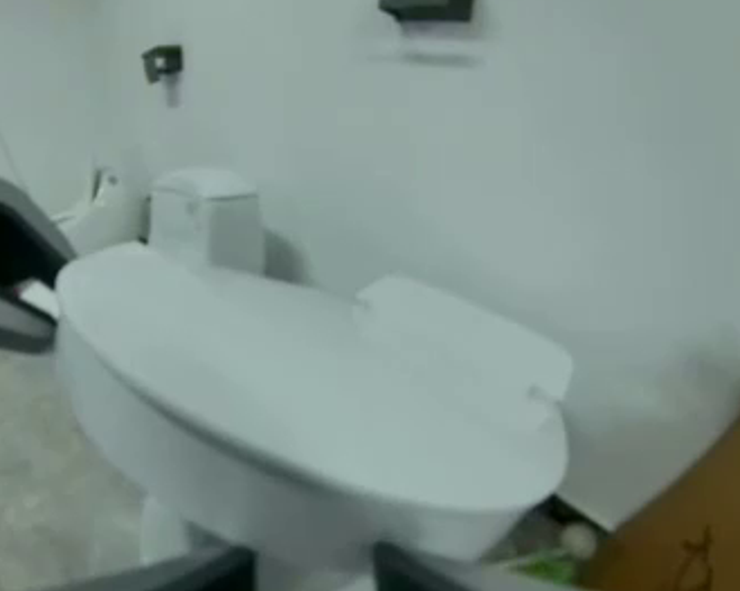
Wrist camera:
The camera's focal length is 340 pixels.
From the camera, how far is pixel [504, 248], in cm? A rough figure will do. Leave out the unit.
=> 71
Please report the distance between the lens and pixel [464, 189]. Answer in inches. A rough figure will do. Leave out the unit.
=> 29
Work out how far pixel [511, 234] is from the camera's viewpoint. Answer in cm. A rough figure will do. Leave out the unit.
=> 69
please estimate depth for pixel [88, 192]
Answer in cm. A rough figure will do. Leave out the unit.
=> 131
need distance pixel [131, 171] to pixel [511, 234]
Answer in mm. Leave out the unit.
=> 2156
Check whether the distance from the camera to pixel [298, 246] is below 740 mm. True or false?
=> False
